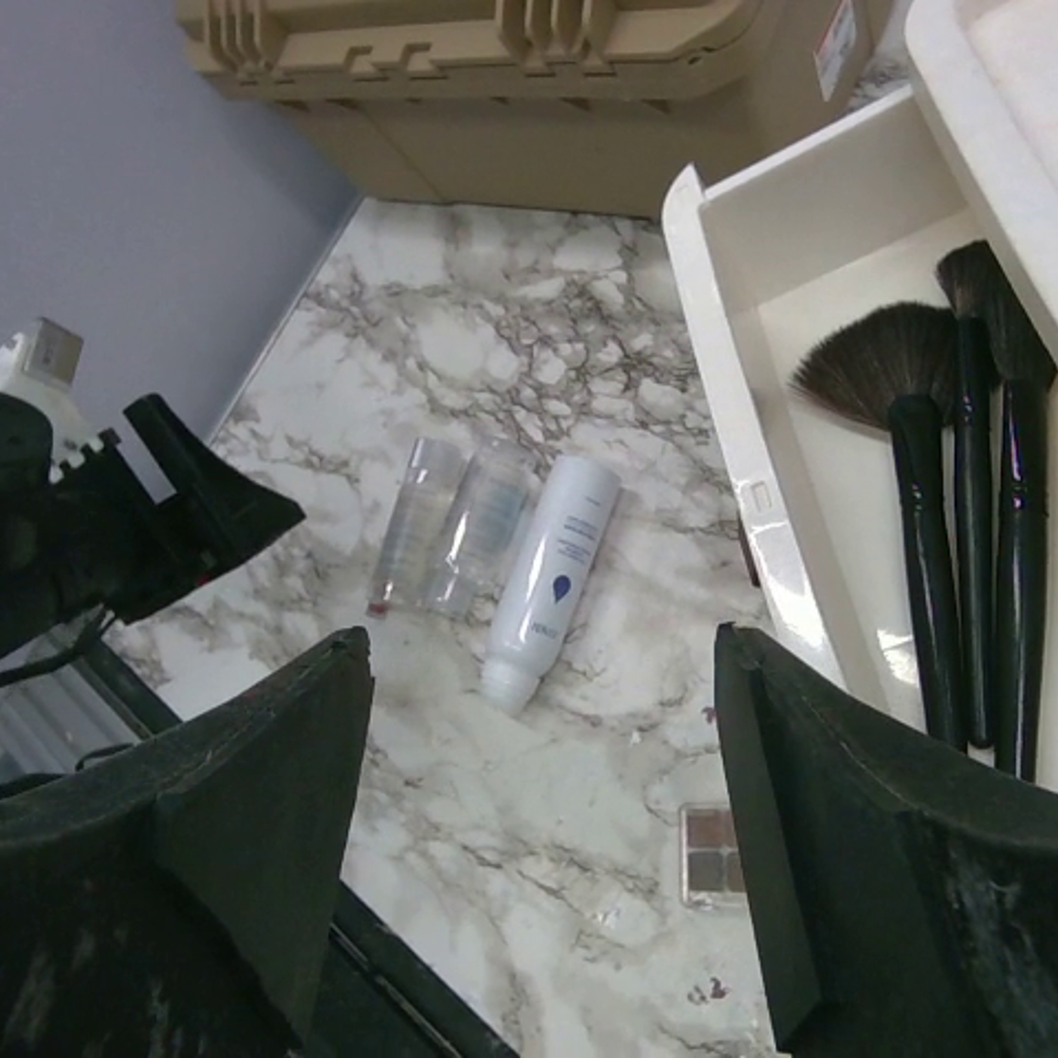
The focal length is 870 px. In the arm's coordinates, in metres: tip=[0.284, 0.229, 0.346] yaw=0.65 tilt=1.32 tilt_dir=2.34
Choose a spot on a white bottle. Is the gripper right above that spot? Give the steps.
White bottle: pixel (552, 574)
Spot straight below the gripper: (866, 825)
Gap right in the picture ≈ -0.152 m
Gap up in the picture ≈ 0.144 m
Picture right, in the arm's axes = (cos(yaw), sin(yaw)) = (cos(0.65), sin(0.65)) = (0.796, 0.605)
Picture up, in the arm's axes = (-sin(yaw), cos(yaw)) = (-0.605, 0.796)
Move = gap right × picture right + gap up × picture up = -0.152 × (0.796, 0.605) + 0.144 × (-0.605, 0.796) = (-0.208, 0.023) m
Goal = tip + move = (0.284, 0.229) + (-0.208, 0.023) = (0.076, 0.252) m
Distance to move = √((-0.208)² + 0.023²) = 0.209 m
Lined up (within 0.02 m)? 0.209 ≥ 0.02, so no
